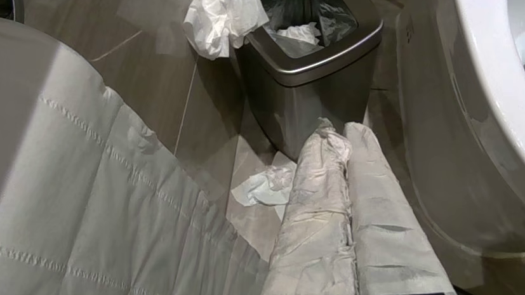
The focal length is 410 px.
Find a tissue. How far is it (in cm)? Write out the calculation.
Position in the image: (225, 11)
Endpoints: (184, 33), (262, 6)
Apparent size = sqrt((262 - 184)^2 + (33 - 6)^2) = 83 px
Physical size: about 10.6 cm
Distance from the camera = focal length * physical size / apparent size = 410 * 10.6 / 83 = 52.4 cm
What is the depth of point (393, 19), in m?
0.97
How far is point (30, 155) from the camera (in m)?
0.14
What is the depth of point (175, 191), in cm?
25.7
